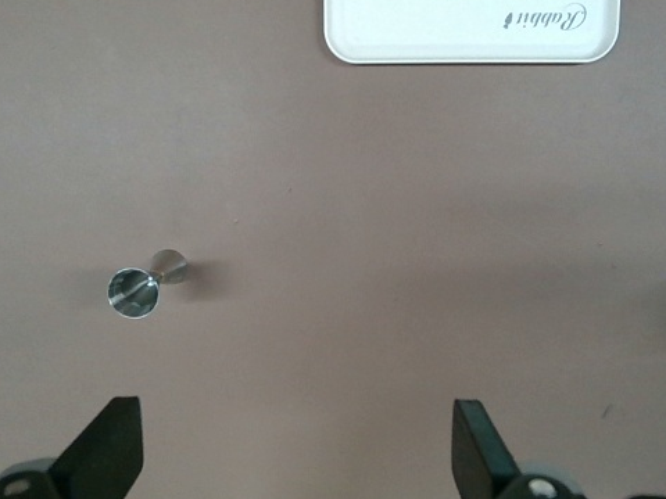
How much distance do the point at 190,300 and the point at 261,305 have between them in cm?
8.0

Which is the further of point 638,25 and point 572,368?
point 572,368

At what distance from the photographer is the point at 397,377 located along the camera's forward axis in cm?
62.6

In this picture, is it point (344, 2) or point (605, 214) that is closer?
point (344, 2)

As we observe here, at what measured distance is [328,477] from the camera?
2.122 ft

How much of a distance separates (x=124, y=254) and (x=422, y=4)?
422 mm

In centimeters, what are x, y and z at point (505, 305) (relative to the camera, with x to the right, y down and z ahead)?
(19.5, 6.3, 61.2)

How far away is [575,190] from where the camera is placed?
1.933 ft

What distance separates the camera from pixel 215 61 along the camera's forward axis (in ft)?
1.85

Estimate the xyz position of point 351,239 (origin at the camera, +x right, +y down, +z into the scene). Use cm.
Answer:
(2.1, -1.2, 59.8)

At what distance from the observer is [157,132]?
0.58 m

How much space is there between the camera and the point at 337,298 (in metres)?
0.61

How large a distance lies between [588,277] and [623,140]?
156 millimetres

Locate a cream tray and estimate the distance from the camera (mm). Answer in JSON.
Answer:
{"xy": [472, 29], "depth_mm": 557}

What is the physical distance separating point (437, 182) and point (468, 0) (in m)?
0.19

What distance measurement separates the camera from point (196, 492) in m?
0.65

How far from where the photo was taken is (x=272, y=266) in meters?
0.60

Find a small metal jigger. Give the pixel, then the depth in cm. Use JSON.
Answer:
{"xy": [139, 287], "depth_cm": 49.3}
